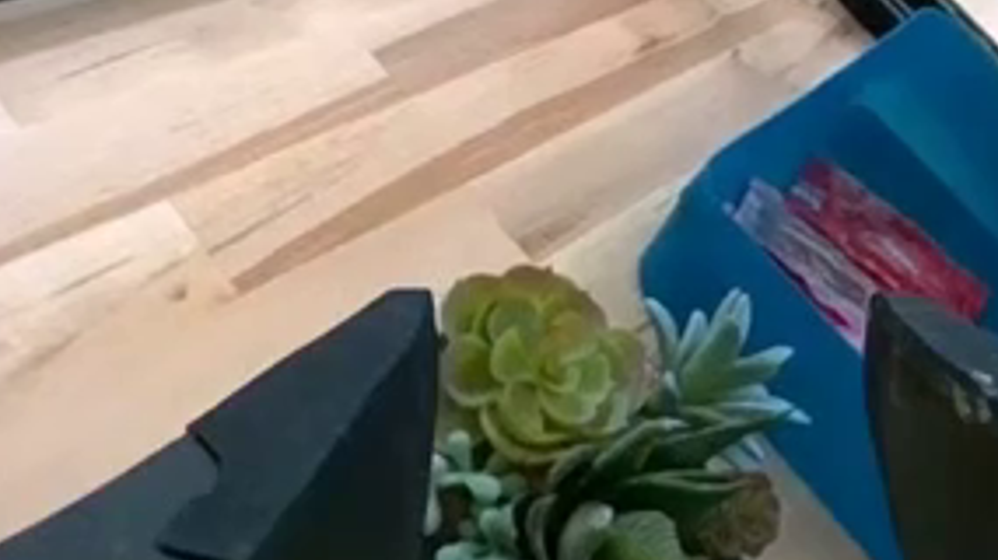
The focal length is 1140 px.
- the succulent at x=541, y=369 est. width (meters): 0.06
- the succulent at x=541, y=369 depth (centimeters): 32
